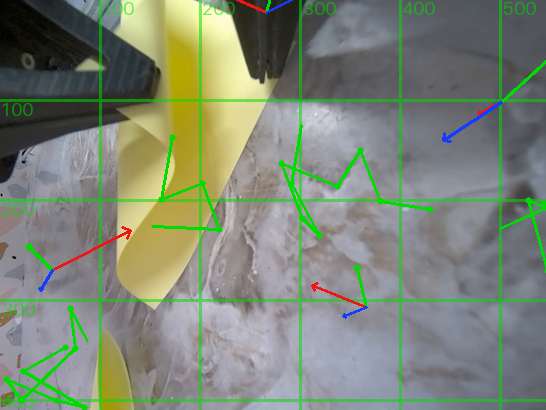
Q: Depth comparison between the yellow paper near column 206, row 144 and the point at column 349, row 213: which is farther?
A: The yellow paper near column 206, row 144.
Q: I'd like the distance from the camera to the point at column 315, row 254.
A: ~8.3 centimeters.
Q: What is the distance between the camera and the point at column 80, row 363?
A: ~22.8 centimeters.
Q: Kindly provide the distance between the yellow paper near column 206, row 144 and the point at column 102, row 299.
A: ~17.7 centimeters.
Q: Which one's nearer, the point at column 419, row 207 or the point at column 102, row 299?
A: The point at column 419, row 207.
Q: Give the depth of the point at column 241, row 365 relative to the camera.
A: ~10.3 centimeters.
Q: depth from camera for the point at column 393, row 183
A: ~6.9 centimeters.
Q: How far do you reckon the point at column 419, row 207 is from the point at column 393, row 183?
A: ~0.9 centimeters.
